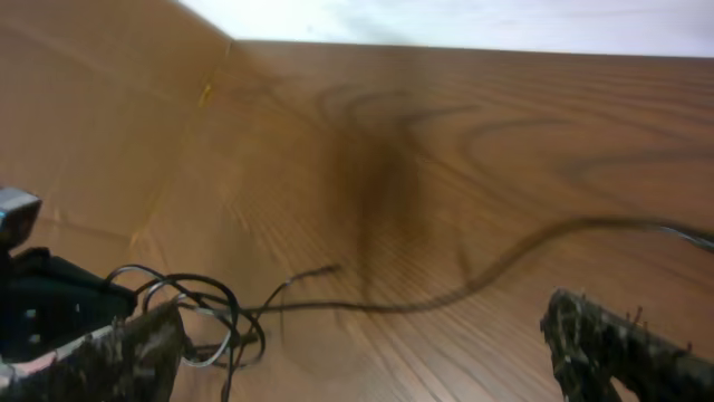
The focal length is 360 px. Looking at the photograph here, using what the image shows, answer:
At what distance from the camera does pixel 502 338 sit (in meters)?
0.299

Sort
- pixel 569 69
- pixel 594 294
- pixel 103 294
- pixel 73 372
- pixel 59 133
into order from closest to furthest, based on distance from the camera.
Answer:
pixel 73 372, pixel 594 294, pixel 103 294, pixel 569 69, pixel 59 133

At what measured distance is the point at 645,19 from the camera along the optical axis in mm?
264

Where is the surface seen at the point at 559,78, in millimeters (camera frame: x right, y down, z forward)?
(190, -111, 332)

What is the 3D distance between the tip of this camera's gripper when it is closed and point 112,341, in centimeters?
5.4

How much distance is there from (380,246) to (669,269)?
25.0 cm

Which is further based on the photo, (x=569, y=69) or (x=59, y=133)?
(x=59, y=133)

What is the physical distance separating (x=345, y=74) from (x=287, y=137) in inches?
5.79

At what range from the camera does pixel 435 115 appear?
16.42 inches

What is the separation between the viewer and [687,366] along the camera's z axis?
2.37 inches

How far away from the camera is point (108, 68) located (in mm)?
826

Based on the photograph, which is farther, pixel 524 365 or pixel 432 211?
pixel 432 211

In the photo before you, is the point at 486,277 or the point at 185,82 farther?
the point at 185,82

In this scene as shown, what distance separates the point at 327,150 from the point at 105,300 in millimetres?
332

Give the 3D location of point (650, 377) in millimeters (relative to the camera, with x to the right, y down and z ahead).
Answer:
(50, 30, 60)

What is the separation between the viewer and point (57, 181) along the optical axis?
0.844 meters

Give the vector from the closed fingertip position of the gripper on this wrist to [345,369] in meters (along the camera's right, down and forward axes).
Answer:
(-0.009, 0.151, 0.301)

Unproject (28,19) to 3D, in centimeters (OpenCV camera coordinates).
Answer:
(-65.0, -35.9, 71.9)

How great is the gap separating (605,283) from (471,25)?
274 millimetres

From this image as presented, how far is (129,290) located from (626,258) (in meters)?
0.391

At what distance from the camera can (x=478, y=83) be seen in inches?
15.39

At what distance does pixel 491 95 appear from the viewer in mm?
376

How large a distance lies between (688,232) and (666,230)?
11 mm

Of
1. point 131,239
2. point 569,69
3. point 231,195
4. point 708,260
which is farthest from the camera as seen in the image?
point 131,239

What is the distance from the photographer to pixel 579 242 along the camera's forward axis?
0.926 ft

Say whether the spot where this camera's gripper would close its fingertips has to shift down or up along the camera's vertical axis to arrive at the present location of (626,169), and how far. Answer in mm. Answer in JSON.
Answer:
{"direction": "up", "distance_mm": 58}

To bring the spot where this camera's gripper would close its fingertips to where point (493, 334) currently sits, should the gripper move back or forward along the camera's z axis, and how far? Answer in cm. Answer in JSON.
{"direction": "forward", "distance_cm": 21.0}
